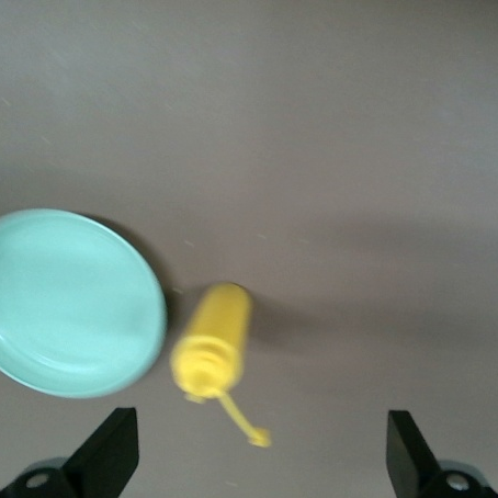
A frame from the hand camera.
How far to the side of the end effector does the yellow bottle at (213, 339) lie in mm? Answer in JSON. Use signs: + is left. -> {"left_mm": 48}
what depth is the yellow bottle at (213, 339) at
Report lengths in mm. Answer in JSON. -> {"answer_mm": 314}
